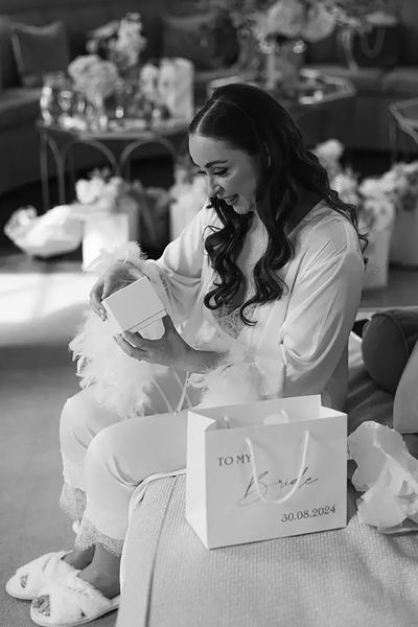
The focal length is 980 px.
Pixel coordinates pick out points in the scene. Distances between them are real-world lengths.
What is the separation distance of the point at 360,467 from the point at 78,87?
2995 millimetres

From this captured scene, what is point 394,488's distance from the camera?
1.55m

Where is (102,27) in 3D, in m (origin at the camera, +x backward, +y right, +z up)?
(-6.12, -0.66, 1.78)

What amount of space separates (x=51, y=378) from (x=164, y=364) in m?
1.45

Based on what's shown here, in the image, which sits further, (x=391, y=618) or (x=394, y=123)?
(x=394, y=123)

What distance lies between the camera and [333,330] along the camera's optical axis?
67.2 inches

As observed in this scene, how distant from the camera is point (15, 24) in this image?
5.75 metres

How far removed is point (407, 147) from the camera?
6.11 m

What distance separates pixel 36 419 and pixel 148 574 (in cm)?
143

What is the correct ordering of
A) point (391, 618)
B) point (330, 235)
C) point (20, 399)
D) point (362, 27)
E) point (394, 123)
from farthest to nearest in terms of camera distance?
point (394, 123) → point (362, 27) → point (20, 399) → point (330, 235) → point (391, 618)

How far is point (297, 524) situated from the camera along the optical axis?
151cm

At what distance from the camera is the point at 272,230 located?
1.77 m

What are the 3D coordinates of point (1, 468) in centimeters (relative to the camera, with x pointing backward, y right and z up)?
(-249, -53, -39)

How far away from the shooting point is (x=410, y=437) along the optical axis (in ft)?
5.85

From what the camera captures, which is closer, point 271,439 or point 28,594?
point 271,439

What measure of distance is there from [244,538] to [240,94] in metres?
0.75

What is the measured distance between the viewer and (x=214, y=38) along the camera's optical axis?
4.75m

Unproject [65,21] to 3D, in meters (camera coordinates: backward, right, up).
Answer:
(-6.05, -0.88, 1.80)

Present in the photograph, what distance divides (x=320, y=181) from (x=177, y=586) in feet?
2.56

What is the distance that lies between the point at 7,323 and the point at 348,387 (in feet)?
5.99

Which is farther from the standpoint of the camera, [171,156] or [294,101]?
[171,156]

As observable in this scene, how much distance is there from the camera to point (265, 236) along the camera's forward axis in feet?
6.12

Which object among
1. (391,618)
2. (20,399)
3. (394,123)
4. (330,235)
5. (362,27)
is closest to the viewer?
(391,618)
